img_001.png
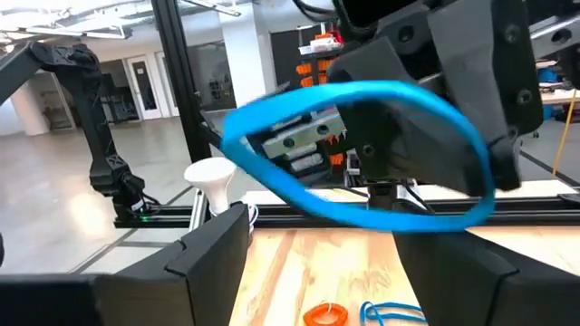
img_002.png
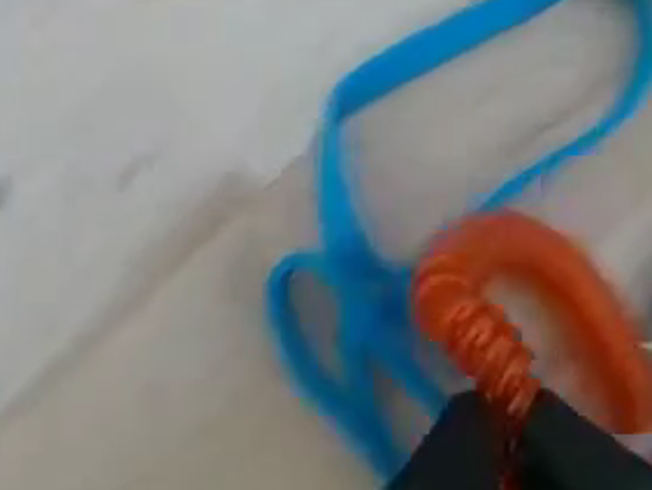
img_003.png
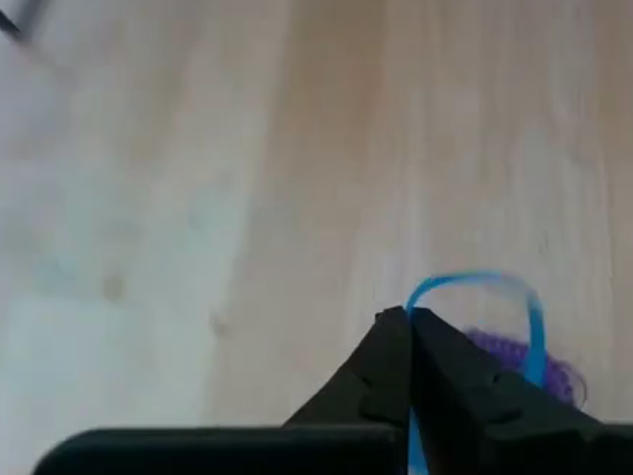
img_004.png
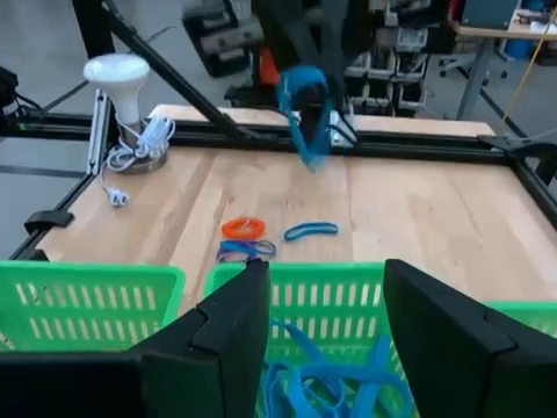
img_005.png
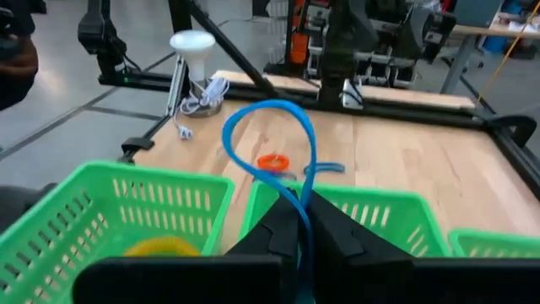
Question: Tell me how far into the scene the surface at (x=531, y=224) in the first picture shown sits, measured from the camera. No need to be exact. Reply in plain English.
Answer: About 50 cm from the camera.

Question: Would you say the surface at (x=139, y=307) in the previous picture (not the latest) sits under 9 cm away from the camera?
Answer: no

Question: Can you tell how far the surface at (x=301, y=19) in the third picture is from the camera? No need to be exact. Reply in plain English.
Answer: That's 23 cm.

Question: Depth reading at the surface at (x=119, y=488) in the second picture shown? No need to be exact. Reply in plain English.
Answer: 12 cm.

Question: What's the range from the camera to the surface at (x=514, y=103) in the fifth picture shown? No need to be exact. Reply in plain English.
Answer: The camera is 263 cm from the surface at (x=514, y=103) in the fifth picture shown.

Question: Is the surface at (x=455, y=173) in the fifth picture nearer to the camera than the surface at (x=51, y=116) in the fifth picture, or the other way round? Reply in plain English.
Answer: That would be the surface at (x=455, y=173) in the fifth picture.

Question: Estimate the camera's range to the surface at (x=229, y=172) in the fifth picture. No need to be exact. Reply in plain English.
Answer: Looks like 49 cm.

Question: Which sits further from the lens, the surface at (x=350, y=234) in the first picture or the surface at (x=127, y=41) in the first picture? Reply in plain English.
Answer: My answer is the surface at (x=127, y=41) in the first picture.

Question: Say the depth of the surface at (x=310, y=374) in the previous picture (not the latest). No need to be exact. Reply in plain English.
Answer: I'd estimate 19 cm.

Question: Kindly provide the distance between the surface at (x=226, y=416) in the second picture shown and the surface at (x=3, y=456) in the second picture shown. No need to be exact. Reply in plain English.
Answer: About 3 cm, straight-line.

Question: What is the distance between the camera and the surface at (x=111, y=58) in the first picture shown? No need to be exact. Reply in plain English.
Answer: Close to 499 cm.

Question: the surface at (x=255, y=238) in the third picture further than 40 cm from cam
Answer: no

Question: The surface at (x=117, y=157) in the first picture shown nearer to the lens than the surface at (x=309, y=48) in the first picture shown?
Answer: yes

